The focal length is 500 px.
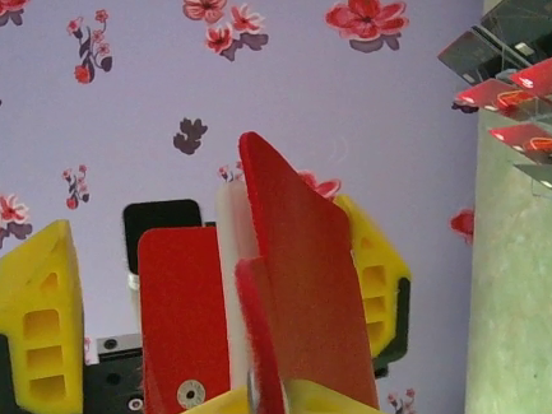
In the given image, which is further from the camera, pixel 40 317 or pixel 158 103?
pixel 158 103

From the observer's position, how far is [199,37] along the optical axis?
0.76 metres

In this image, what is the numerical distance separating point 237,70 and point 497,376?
1.752 feet

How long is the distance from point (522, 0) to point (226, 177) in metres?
0.55

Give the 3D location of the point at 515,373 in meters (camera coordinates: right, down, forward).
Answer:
(0.230, 0.161, 0.474)

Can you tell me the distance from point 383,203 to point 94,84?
18.62 inches

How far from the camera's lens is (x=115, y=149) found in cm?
75.6

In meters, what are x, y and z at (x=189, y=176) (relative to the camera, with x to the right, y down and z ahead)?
(-0.131, -0.046, 0.749)

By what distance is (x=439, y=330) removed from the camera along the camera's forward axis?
2.328ft

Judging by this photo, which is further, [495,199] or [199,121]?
[199,121]

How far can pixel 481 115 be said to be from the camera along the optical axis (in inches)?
24.37

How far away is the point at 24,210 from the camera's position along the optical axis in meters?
0.76

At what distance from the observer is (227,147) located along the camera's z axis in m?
0.75

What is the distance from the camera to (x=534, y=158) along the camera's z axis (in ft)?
1.23

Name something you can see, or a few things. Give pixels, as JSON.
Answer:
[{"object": "narrower red panel", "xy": [185, 314]}, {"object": "flat red rectangular card holder", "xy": [300, 269]}]

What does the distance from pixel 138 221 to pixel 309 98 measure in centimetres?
52.7

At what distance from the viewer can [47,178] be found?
75.8cm
